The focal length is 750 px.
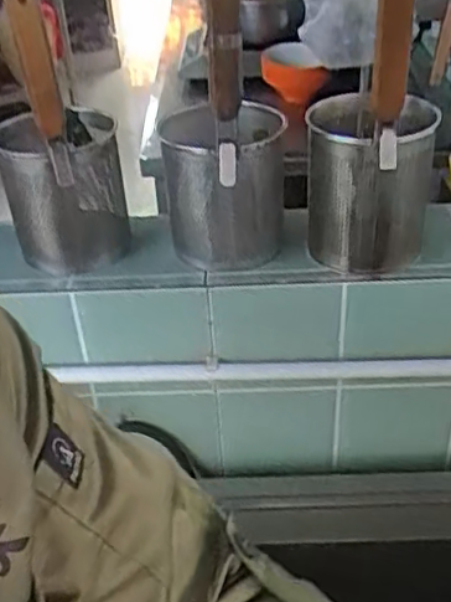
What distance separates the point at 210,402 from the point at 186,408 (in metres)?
0.03

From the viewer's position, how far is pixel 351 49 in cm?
137.9

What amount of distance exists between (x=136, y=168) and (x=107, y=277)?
916 millimetres

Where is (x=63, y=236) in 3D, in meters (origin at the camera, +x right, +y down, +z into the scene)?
(-0.182, -0.071, 0.862)

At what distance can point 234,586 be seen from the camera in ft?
1.10

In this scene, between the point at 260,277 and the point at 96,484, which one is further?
the point at 260,277

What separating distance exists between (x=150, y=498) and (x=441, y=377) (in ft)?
2.01

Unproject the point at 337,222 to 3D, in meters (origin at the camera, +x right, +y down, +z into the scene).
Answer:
(0.130, -0.089, 0.876)

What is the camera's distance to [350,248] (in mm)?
899

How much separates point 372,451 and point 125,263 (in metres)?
0.39

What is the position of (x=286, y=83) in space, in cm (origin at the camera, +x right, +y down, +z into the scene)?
(13.0, -45.4, 163.8)

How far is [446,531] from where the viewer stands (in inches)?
32.80

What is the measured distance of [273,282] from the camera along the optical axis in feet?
2.65

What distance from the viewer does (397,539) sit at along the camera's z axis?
0.82m

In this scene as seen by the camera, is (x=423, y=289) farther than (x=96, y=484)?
Yes

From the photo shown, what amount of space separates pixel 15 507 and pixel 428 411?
740mm

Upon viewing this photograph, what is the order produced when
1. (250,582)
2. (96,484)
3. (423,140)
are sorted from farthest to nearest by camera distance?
(423,140) > (250,582) > (96,484)

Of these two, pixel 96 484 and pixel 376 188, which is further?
pixel 376 188

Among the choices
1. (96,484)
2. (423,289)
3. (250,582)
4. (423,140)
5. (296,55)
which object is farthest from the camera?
(296,55)

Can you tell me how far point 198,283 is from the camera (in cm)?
82.5

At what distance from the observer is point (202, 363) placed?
2.835ft

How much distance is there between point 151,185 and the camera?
1.69m

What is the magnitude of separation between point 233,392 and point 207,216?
0.21 meters
